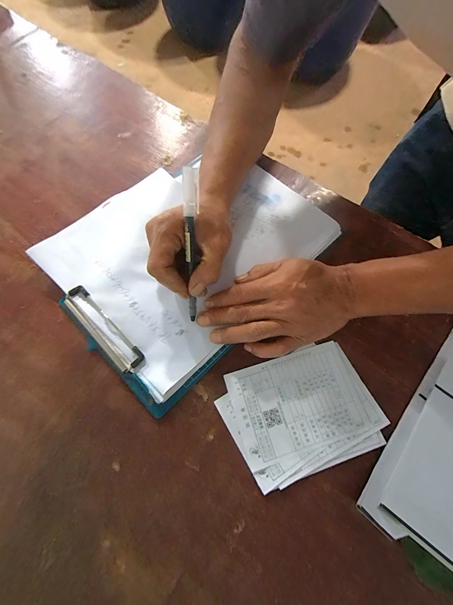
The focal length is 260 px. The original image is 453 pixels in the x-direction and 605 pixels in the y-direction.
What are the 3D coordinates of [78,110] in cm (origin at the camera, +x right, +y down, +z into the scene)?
(-23.2, -30.1, 41.1)

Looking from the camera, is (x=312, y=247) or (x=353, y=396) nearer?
(x=353, y=396)

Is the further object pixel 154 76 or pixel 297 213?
pixel 154 76

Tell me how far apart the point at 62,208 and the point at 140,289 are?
0.169m

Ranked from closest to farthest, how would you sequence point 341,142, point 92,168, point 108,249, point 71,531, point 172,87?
point 71,531
point 108,249
point 92,168
point 341,142
point 172,87

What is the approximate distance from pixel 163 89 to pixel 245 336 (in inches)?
70.40

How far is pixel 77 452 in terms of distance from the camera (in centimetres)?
25.7

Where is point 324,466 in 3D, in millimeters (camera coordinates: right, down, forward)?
(94, 158, 252)

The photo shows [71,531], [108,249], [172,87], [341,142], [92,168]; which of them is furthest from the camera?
[172,87]

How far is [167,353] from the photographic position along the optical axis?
283 millimetres

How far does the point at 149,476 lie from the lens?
253 mm

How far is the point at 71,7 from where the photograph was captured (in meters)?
1.556

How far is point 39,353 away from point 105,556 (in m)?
0.203

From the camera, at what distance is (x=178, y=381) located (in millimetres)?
268

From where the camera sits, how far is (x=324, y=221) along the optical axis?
1.117 feet

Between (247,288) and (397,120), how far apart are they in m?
1.556

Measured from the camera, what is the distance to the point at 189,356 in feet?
0.924

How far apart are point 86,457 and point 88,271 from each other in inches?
7.78

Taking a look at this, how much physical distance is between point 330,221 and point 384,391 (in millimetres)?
211

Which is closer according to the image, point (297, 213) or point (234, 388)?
point (234, 388)

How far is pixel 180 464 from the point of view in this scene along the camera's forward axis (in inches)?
10.15

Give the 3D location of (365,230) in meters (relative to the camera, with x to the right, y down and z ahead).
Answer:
(0.189, -0.098, 0.355)

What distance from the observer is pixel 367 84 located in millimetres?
1361
